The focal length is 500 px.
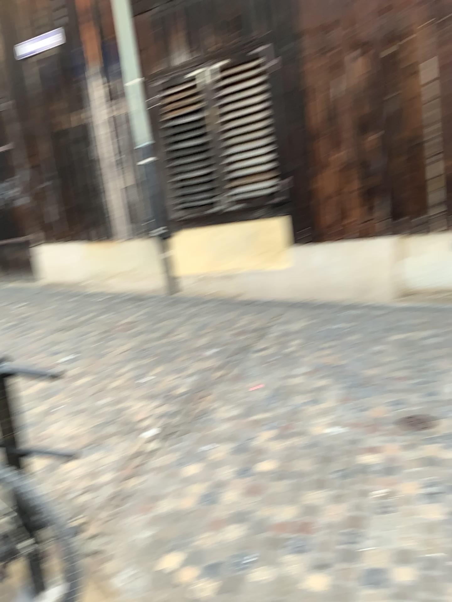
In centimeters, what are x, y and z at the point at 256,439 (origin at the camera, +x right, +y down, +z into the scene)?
(18, 85, 303)

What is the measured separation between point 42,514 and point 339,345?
322 cm

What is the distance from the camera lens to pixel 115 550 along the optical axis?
2.24m

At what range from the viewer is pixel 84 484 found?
2723 millimetres

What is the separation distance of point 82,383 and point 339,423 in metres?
2.12

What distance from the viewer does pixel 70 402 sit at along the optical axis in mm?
3730

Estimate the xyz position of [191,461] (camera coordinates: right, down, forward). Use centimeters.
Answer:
(-21, 93, 288)

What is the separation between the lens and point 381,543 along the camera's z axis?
2.06 meters

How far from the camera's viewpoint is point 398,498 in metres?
2.32

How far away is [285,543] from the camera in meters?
2.14

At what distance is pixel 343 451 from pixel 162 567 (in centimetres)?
116

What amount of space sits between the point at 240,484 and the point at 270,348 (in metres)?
2.11

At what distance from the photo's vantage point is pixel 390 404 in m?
3.23

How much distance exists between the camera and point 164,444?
3.09 metres

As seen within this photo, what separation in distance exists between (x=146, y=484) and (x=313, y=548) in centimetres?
99

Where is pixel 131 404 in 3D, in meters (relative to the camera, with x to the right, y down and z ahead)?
(-0.69, 0.77, 3.67)

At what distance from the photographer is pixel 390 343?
431 centimetres
